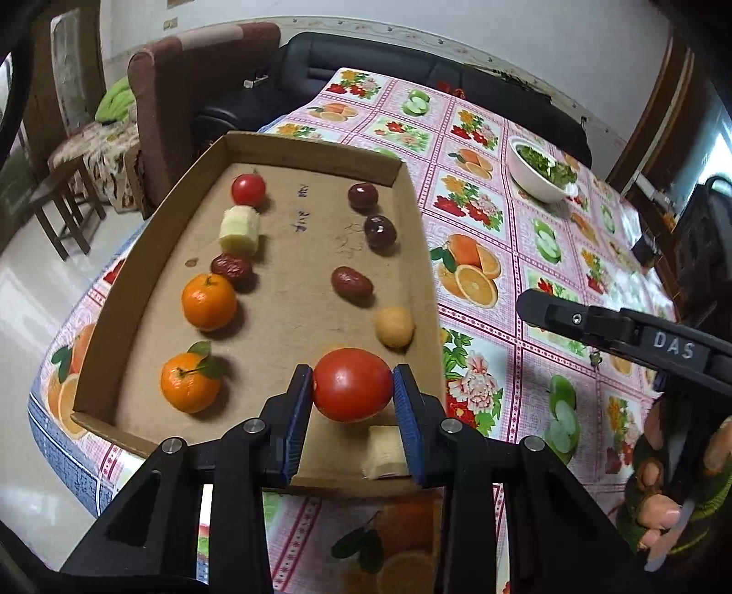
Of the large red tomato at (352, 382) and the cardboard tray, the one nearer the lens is the large red tomato.
